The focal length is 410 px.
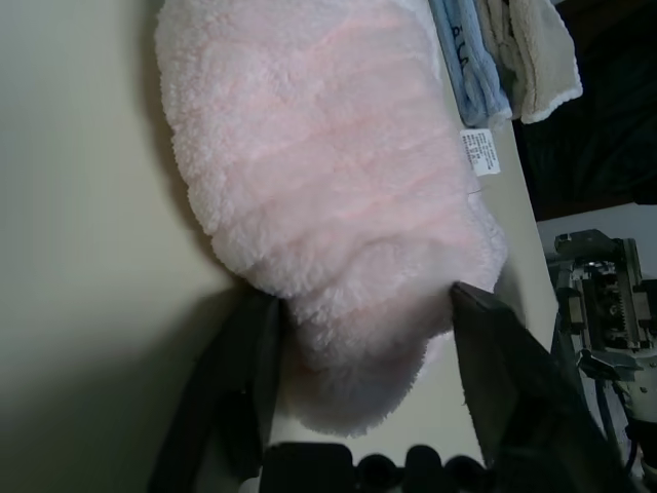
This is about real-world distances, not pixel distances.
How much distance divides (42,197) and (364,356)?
0.08 meters

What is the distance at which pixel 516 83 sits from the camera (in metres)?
0.34

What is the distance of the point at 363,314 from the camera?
4.01 inches

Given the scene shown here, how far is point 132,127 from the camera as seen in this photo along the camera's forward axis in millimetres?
96

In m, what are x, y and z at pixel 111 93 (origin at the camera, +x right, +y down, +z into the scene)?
(-0.050, -0.036, 0.092)

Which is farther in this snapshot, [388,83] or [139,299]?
[388,83]

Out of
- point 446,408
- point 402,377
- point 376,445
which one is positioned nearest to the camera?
point 402,377

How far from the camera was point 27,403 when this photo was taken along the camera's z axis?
0.07m

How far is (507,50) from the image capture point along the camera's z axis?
34.4cm

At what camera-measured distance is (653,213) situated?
4.918ft

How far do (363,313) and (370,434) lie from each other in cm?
7.4

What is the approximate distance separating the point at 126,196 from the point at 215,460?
6.1cm

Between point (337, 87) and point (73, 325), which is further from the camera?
point (337, 87)

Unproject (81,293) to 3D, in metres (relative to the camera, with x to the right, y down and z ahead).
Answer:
(-0.049, 0.008, 0.081)

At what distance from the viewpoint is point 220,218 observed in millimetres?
99

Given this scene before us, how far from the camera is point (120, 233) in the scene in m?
0.09

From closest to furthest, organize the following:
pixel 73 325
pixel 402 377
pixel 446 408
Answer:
pixel 73 325 → pixel 402 377 → pixel 446 408

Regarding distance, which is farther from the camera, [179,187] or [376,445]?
[376,445]

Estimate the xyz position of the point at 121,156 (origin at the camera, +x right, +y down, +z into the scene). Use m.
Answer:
(-0.047, -0.022, 0.092)

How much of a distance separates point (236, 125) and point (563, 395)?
0.09m

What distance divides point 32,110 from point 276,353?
0.07 meters

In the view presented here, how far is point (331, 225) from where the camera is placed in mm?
112

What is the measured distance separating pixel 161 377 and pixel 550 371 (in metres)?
0.08
